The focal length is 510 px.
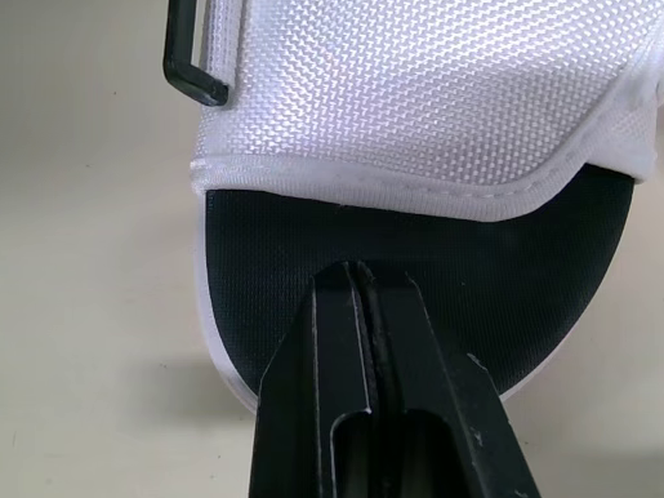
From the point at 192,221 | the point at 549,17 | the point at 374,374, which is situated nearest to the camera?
the point at 374,374

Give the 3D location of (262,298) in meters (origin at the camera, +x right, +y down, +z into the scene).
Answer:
(-0.015, 0.010, 0.105)

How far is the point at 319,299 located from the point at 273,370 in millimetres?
14

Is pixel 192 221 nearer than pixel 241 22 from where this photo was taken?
No

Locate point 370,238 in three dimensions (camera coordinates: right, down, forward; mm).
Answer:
(8, -2, 105)

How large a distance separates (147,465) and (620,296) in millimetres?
111

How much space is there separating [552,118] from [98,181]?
10.3 cm

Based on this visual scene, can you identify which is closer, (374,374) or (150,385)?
(374,374)

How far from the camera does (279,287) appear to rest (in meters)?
0.105

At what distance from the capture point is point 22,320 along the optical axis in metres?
0.113

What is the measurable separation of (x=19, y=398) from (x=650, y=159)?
0.148 m

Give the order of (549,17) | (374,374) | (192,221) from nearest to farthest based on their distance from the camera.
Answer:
1. (374,374)
2. (549,17)
3. (192,221)

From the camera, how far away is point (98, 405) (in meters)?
0.109

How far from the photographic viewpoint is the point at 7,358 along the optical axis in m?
0.111

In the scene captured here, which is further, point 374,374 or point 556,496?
point 556,496

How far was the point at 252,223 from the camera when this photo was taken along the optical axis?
4.20 inches

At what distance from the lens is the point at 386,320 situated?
7.2 cm

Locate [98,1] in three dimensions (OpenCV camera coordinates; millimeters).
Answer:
(-66, -69, 137)

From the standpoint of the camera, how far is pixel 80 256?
0.118m

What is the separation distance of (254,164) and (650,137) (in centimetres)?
8.2

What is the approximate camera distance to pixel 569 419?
0.353 feet

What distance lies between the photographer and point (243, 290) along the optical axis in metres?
0.106
